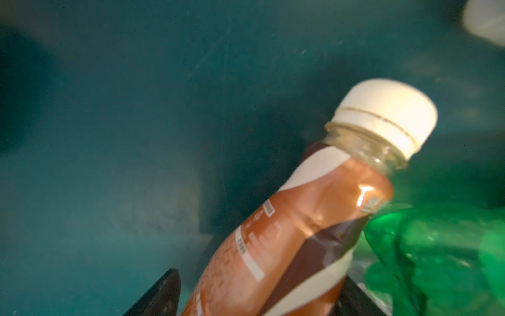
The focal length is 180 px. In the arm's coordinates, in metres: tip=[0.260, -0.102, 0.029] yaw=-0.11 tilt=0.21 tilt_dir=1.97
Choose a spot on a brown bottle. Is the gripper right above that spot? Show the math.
Brown bottle: pixel (287, 232)
Spot straight below the gripper: (251, 246)
Error right in the picture ≈ 0.016 m
Error up in the picture ≈ 0.040 m
Picture right, in the arm's axes = (cos(yaw), sin(yaw)) = (cos(-0.11), sin(-0.11)) = (0.994, -0.110)
Picture up, in the arm's axes = (-sin(yaw), cos(yaw)) = (0.110, 0.994)
Move = error right · picture right + error up · picture up = 0.016 · (0.994, -0.110) + 0.040 · (0.110, 0.994) = (0.020, 0.038) m
Target = tip + move = (0.260, -0.102) + (0.020, 0.038) = (0.280, -0.064) m
Length of the move = √(0.020² + 0.038²) = 0.043 m
Lined up (within 0.02 m)? 0.043 ≥ 0.02, so no
